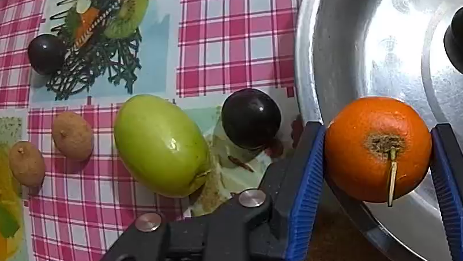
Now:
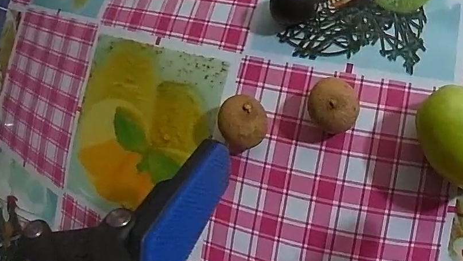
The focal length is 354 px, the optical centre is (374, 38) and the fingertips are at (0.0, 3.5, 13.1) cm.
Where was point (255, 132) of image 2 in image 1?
[29, 170]
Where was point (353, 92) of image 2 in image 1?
[81, 120]
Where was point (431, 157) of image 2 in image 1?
[126, 167]
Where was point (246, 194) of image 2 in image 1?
[48, 228]
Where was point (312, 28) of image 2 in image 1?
[65, 72]
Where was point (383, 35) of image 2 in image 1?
[110, 63]
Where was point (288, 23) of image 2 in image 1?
[47, 73]
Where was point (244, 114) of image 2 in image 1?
[19, 156]
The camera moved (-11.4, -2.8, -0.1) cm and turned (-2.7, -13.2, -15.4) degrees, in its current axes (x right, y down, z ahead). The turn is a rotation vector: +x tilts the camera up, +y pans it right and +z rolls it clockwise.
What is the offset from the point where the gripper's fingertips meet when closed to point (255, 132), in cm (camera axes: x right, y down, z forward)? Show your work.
In image 1: (29, 170)
Lens distortion: too large to triangulate
Depth by eye ≈ 15.9 cm
Right of the camera ≈ -5.7 cm
Down from the camera ≈ 4.5 cm
Offset = (right, down, depth) − fingertips = (-5.7, 4.5, 15.9) − (0.0, 3.5, 13.1) = (-5.7, 1.0, 2.8) cm
If I closed now, would that point be between the fingertips? no
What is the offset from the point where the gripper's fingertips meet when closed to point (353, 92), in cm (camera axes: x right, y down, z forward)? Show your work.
In image 1: (81, 120)
Lens distortion: too large to triangulate
Depth by eye ≈ 16.8 cm
Right of the camera = (x − centre x) × depth / focal length = (353 − 374) × 16.8 / 354 = -1.0 cm
Down from the camera = (y − centre y) × depth / focal length = (92 − 38) × 16.8 / 354 = 2.6 cm
Offset = (right, down, depth) − fingertips = (-1.0, 2.6, 16.8) − (0.0, 3.5, 13.1) = (-1.0, -0.9, 3.7) cm
If I closed now, would that point be between the fingertips? no
